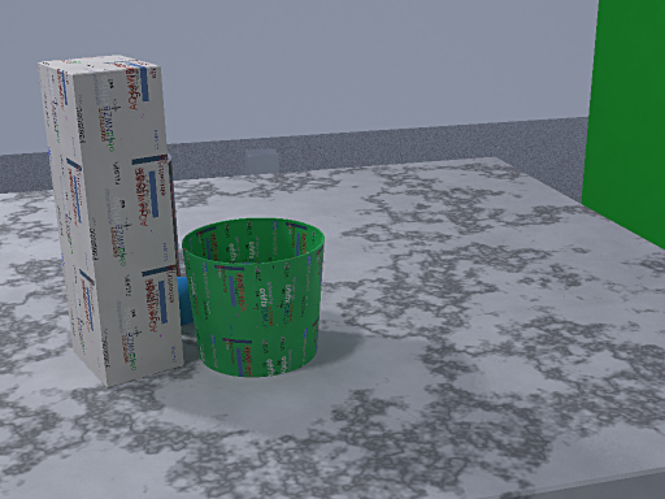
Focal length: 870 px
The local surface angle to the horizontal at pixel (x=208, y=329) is 85°.
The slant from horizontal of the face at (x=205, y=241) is 86°.
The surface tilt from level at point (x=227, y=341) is 85°.
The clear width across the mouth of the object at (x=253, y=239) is 0.102 m.
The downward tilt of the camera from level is 20°.
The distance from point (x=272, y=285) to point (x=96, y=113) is 0.162 m.
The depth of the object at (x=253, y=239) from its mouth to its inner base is 0.083 m.
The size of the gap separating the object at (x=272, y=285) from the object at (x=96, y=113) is 0.007 m.
